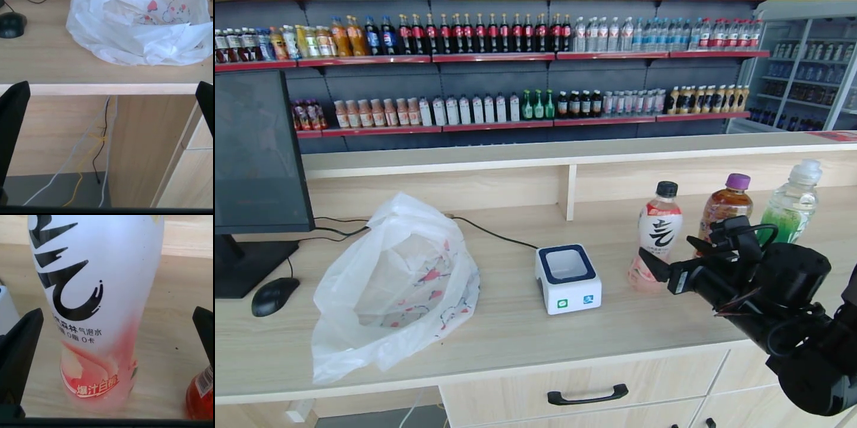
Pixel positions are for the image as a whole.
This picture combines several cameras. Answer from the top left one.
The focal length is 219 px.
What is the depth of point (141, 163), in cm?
63.2
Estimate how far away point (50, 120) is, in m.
0.958
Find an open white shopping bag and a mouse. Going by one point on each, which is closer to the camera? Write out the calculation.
Open white shopping bag: pixel (142, 16), depth: about 51.6 cm
Mouse: pixel (10, 24), depth: about 39.8 cm
Comparison: 39.8 < 51.6
Closer: mouse
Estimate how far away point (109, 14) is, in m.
0.503
